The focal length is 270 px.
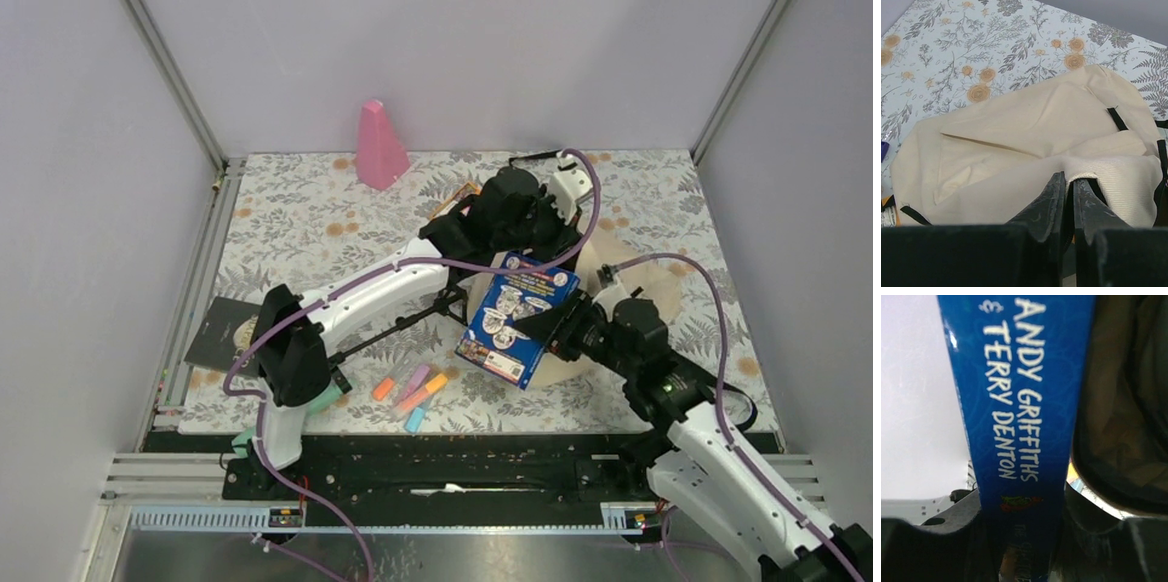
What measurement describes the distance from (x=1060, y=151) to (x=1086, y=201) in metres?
0.294

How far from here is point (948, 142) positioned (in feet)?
1.411

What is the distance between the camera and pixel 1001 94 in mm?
487

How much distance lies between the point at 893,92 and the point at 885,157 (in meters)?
0.122

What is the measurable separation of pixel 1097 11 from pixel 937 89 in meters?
0.347

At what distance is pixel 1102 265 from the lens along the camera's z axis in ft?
0.101

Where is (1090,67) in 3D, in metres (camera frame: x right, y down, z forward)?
(0.109, -0.126, 0.436)

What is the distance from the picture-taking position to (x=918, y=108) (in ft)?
1.631

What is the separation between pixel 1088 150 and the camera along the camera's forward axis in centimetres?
36.9

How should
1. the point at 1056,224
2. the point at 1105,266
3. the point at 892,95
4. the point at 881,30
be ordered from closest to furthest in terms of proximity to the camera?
the point at 1105,266, the point at 1056,224, the point at 892,95, the point at 881,30

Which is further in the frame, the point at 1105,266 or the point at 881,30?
the point at 881,30

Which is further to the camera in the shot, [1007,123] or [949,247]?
[1007,123]

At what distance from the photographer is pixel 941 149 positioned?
1.397 feet

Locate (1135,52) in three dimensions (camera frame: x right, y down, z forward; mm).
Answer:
(210, -174, 488)

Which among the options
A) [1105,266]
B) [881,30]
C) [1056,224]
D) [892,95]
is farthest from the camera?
[881,30]

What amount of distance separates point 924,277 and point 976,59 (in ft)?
1.725

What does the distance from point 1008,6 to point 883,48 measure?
0.250 m

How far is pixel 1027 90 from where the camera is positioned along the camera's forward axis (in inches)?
17.38

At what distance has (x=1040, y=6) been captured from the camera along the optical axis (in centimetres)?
56.0

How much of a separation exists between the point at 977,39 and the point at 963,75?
0.274 ft

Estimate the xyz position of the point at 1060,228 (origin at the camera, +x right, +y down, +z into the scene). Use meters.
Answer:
(0.010, 0.025, 0.078)

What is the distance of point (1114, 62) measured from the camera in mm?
484

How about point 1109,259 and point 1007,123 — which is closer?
point 1109,259
